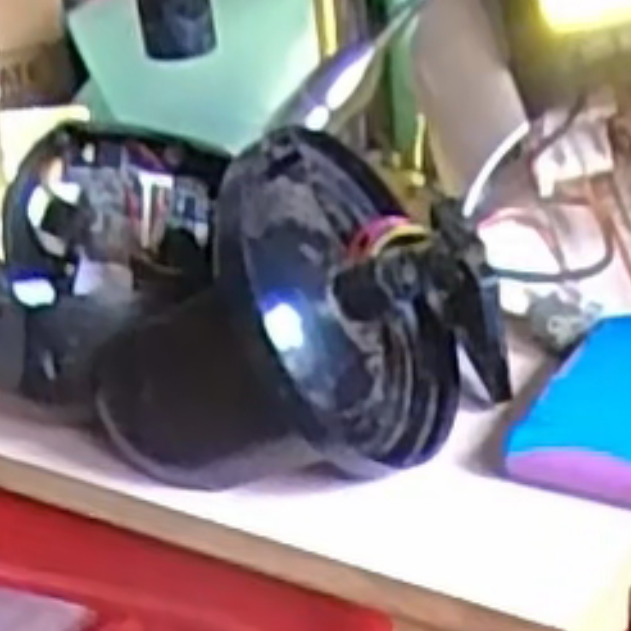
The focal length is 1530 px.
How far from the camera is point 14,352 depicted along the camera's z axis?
58.9 cm

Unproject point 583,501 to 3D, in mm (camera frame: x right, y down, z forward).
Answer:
(97, 67, 545)

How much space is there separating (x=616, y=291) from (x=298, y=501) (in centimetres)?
17.1

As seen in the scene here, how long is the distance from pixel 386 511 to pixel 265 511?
0.04 m

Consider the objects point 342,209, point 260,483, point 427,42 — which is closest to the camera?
point 260,483

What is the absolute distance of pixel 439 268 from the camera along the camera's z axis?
60.5cm

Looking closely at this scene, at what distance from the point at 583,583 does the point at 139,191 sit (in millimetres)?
270

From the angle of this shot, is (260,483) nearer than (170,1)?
Yes

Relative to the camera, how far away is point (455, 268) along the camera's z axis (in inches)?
23.30

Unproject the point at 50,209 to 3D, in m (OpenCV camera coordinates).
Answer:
(-0.116, -0.046, 0.678)

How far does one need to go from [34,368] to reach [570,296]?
0.22 m

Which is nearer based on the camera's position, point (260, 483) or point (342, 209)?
point (260, 483)

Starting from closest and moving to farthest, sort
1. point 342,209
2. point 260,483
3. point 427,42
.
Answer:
point 260,483
point 342,209
point 427,42

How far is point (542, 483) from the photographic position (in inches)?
21.75

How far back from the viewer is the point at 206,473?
56.6cm

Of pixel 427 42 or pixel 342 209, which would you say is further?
pixel 427 42

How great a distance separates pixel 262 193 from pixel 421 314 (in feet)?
0.29

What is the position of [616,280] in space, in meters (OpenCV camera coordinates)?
(0.126, -0.014, 0.640)

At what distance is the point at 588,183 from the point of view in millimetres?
663

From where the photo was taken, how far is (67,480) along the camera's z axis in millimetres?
593

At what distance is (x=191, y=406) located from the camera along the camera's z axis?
55.4cm

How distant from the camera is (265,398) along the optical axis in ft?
1.77

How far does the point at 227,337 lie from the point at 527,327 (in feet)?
0.54
